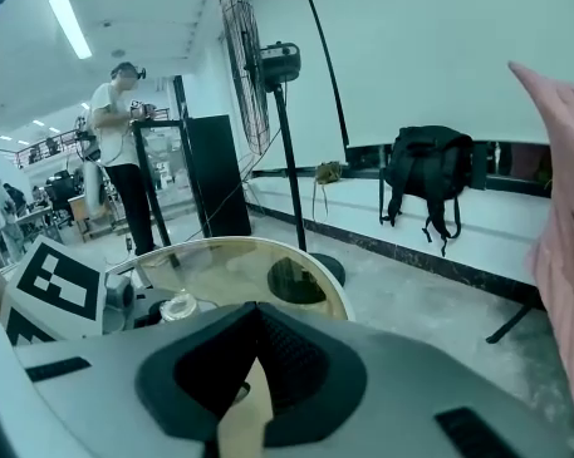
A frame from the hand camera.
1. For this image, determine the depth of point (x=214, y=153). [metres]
It's about 1.308 metres away.
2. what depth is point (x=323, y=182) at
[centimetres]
Somewhere near 136.3 centimetres.
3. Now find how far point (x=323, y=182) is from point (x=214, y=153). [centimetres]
Close to 85.9 centimetres.
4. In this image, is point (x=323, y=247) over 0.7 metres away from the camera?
yes
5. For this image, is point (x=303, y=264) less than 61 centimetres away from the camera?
yes
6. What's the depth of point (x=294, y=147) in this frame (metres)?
Depth: 1.717 metres.
